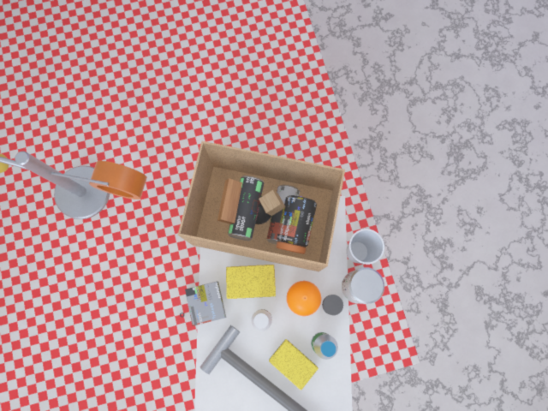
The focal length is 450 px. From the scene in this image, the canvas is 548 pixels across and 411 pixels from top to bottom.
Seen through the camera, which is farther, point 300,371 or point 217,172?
point 217,172

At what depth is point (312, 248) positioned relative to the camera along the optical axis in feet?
3.444

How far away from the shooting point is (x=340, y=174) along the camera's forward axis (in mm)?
941

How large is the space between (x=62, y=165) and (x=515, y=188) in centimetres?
156.3

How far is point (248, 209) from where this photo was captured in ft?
3.112

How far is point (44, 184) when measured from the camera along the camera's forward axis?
3.555ft

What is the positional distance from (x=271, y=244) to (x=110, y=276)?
376mm

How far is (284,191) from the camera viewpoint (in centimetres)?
102.5

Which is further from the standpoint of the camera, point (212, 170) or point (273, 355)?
point (212, 170)

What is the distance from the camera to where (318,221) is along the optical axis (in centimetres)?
106.3

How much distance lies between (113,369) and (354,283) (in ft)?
1.848

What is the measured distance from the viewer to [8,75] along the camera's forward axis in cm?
114.2

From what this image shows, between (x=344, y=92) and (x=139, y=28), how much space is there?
0.886m

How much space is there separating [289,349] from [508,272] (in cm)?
106.2

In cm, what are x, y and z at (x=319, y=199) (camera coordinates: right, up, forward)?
(10.9, 1.3, 107.4)

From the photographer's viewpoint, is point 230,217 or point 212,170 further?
point 212,170

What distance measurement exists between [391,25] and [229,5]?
92.8 cm

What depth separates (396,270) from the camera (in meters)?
1.649

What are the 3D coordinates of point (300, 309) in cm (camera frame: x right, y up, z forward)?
(5.6, -22.2, 96.2)

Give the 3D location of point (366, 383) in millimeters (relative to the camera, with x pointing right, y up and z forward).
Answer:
(323, -618, 1568)

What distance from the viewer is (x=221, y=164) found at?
1059mm
